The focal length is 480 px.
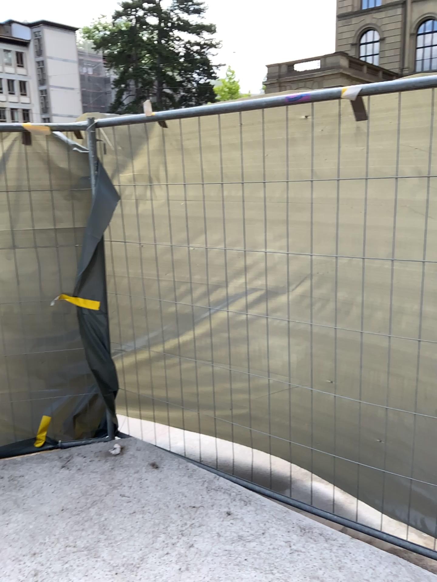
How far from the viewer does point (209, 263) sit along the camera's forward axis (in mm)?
2734

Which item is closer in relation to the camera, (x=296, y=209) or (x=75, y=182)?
(x=296, y=209)

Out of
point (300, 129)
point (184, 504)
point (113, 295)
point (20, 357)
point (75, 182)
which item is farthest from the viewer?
point (113, 295)

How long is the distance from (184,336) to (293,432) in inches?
33.3

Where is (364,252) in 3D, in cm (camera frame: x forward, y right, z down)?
(216, 65, -16)

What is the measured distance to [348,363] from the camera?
2439 mm

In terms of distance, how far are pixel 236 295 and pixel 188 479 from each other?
0.99 meters

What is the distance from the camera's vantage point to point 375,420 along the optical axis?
2395 millimetres

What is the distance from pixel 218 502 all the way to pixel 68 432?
3.93 feet

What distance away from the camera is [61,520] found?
2104 millimetres

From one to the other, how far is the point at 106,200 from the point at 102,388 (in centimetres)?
111

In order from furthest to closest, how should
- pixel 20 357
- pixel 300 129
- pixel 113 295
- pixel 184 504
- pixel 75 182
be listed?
1. pixel 113 295
2. pixel 20 357
3. pixel 75 182
4. pixel 184 504
5. pixel 300 129

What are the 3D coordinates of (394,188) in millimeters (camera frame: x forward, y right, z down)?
(1947, 700, -404)

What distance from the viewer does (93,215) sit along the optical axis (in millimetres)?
2510

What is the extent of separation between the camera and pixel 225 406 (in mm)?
2949

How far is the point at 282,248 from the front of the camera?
2422mm

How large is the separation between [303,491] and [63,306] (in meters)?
1.64

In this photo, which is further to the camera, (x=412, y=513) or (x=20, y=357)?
(x=20, y=357)

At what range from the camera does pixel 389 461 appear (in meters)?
2.35

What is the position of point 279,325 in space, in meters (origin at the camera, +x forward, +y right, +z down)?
(2.63, 0.33, 0.19)

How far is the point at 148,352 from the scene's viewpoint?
10.2 feet

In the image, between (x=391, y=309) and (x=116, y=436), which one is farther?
(x=116, y=436)

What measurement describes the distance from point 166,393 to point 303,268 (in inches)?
50.7
